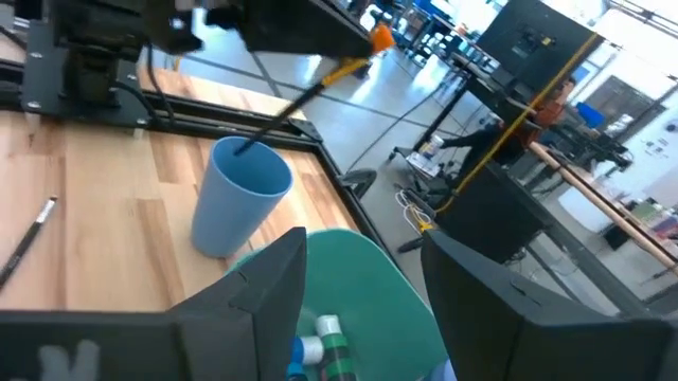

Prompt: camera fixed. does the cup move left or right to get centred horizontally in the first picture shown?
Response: right

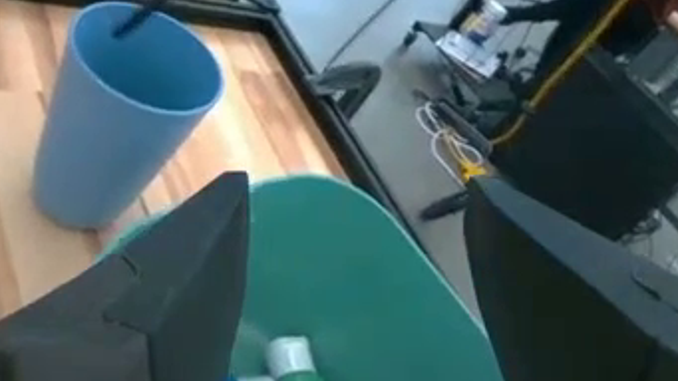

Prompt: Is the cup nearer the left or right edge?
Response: left

